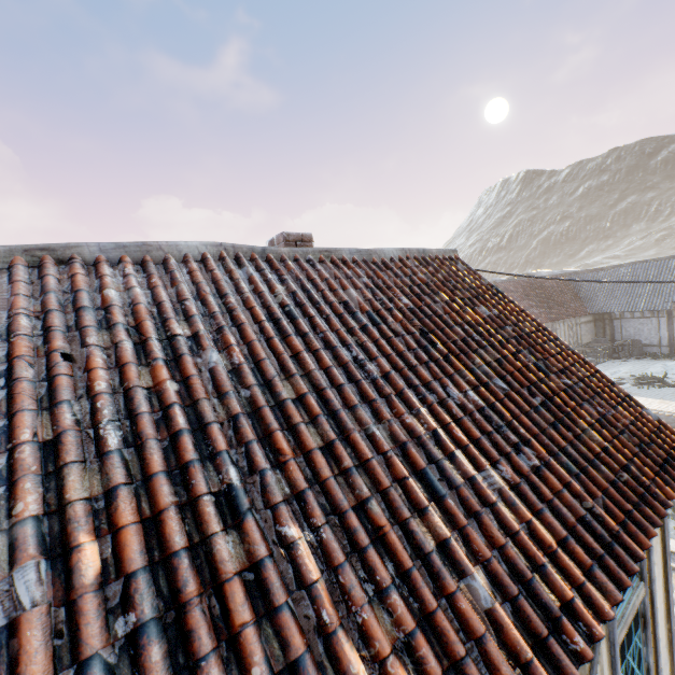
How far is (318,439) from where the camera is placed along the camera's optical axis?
252cm

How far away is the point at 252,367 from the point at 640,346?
26.7 meters

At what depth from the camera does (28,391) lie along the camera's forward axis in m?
2.07

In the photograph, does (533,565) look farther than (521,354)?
No

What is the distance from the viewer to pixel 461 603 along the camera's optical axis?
198 cm

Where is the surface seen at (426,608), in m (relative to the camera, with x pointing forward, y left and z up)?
(1.92, -0.50, -1.51)

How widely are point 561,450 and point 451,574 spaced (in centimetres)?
193

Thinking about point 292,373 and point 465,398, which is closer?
point 292,373

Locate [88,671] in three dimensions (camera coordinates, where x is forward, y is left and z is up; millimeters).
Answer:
(1355, 974, -1307)

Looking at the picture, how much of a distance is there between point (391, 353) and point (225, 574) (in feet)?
7.60

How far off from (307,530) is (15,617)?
1301mm

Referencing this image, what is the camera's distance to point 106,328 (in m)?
2.62

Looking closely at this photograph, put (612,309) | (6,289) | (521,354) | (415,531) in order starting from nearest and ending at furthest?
(415,531), (6,289), (521,354), (612,309)

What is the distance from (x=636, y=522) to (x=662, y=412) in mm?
13640

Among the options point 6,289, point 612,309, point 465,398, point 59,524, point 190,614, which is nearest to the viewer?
point 190,614

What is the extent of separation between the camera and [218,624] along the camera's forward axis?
1.62 metres

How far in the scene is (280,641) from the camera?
164 cm

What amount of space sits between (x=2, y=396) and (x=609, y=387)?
20.0 ft

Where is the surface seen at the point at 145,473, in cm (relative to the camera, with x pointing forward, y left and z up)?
(197, 109, -78)

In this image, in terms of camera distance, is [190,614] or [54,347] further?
[54,347]

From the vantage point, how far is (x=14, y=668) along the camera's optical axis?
52.2 inches

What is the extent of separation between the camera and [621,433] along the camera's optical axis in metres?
3.87

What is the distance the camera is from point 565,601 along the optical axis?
7.30 feet
